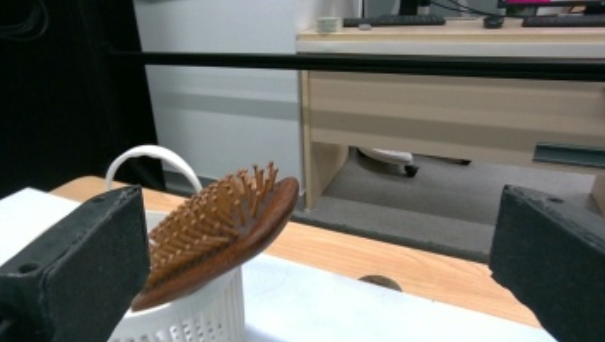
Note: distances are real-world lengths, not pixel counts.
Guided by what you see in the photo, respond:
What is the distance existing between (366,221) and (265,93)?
663 mm

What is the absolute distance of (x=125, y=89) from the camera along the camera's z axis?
4.600 ft

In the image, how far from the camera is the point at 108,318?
75mm

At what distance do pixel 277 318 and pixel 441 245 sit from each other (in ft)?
3.98

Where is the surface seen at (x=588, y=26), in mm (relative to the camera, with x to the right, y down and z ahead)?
(852, -431, 1150)

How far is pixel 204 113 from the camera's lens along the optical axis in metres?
1.61

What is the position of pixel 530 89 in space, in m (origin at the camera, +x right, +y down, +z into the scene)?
(0.687, -0.245, 1.152)

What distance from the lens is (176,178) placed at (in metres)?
1.77

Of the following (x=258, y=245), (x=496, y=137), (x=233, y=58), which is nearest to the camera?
(x=258, y=245)

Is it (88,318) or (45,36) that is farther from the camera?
(45,36)

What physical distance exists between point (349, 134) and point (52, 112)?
1.12 metres

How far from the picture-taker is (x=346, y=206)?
5.439 feet

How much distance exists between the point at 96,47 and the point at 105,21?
0.10 m

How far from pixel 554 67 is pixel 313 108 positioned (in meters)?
0.80

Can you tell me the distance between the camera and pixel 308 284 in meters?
0.36

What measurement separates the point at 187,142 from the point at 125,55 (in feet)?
1.65

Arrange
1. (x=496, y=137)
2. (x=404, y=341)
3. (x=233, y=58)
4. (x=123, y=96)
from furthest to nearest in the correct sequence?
(x=123, y=96) > (x=496, y=137) > (x=233, y=58) > (x=404, y=341)

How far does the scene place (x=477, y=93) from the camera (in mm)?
1211

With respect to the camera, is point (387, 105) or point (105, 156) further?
point (105, 156)

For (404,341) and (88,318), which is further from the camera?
(404,341)

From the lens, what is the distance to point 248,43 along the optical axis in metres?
1.39

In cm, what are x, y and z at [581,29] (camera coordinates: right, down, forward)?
(80.8, -40.9, 111.6)

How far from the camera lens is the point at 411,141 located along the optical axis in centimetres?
137.0
